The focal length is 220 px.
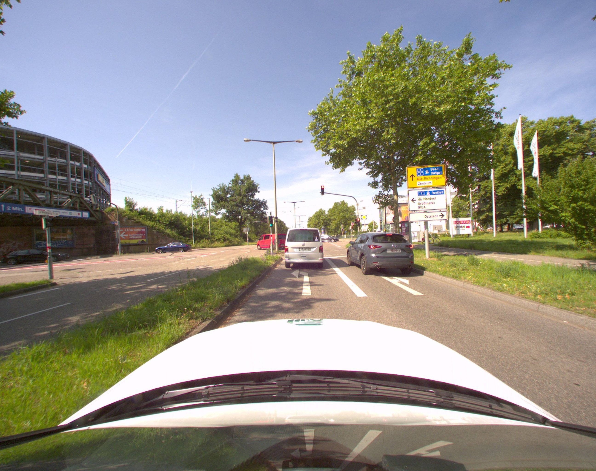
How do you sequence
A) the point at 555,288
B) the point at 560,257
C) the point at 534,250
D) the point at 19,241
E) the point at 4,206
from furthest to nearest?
the point at 19,241 > the point at 4,206 > the point at 534,250 > the point at 560,257 > the point at 555,288

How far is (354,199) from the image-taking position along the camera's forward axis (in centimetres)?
2191

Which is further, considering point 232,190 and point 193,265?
point 232,190

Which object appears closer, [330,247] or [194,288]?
[194,288]

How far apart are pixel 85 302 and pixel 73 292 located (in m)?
2.43

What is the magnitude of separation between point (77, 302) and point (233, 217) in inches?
2574

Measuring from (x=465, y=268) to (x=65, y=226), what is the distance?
46373mm

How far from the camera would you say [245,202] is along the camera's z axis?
64961mm

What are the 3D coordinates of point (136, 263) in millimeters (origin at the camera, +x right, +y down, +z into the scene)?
(-13649, 2394, 18403)

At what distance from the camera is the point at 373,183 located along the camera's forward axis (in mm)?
16062

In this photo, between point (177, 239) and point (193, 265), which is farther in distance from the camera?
point (177, 239)

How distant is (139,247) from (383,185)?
3687 cm

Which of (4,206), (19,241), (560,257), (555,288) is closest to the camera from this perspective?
(555,288)

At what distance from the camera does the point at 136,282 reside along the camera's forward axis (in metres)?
8.99

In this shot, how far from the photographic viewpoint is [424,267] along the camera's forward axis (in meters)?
8.79

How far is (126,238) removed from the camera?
112 ft

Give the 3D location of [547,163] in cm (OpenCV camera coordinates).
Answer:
(3840, -1086, 3492)

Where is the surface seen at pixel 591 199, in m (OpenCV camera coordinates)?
(15.20, -1.77, 11.71)

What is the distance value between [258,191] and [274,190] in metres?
54.4

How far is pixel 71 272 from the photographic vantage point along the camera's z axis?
14081mm

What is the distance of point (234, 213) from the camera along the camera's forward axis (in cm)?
6708

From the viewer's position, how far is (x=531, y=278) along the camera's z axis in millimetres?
6157

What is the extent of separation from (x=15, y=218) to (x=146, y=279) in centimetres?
3382
